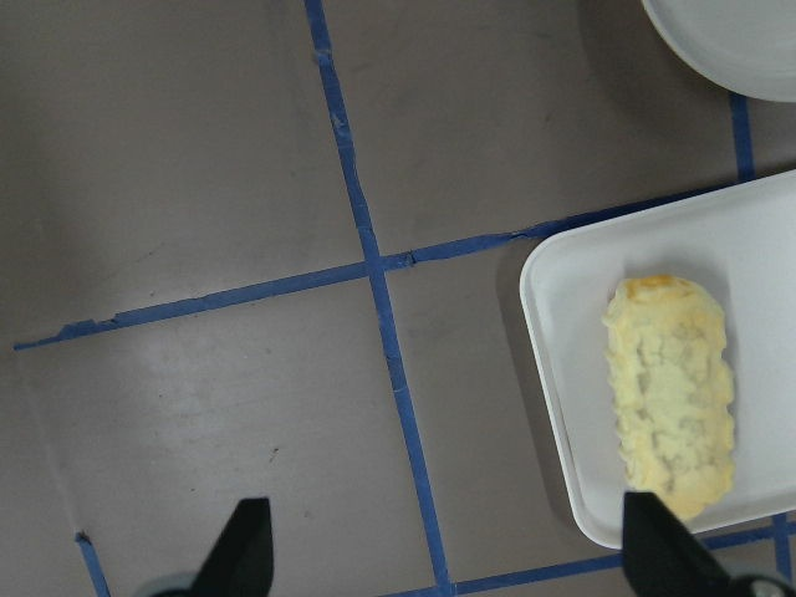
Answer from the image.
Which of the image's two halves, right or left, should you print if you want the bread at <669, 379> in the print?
right
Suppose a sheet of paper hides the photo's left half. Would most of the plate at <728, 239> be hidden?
no
